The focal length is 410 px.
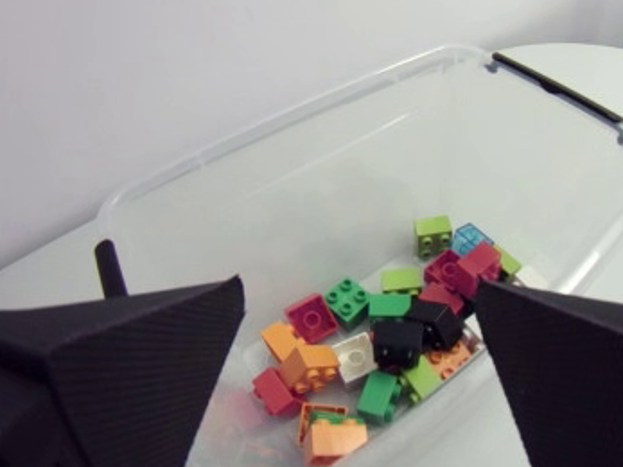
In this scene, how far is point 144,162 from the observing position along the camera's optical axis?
475 mm

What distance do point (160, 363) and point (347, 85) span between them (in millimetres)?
219

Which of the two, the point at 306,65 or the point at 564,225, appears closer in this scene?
the point at 564,225

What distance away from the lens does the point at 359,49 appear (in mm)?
513

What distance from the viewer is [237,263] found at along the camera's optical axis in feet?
0.893

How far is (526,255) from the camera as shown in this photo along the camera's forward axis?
30.2cm

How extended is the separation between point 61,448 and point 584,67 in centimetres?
77.8

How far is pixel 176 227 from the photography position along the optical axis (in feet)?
0.767

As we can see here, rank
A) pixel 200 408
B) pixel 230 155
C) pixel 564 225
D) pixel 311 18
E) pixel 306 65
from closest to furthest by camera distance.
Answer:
pixel 200 408 → pixel 230 155 → pixel 564 225 → pixel 311 18 → pixel 306 65

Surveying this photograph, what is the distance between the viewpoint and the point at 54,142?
1.301 feet

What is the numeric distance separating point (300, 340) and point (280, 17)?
14.18 inches

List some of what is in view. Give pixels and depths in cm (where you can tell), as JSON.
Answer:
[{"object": "clear container", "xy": [555, 160]}, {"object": "stored bricks", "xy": [385, 342], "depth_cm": 26.0}]

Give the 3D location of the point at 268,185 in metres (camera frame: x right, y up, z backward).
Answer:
(-0.027, 0.029, -0.254)

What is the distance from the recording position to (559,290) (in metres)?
0.132

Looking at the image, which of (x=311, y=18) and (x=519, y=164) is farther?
(x=311, y=18)

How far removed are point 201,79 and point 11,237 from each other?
33.2cm

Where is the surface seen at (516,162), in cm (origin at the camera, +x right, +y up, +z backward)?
(15.2, 5.0, -27.2)

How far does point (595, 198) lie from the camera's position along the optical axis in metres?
0.221
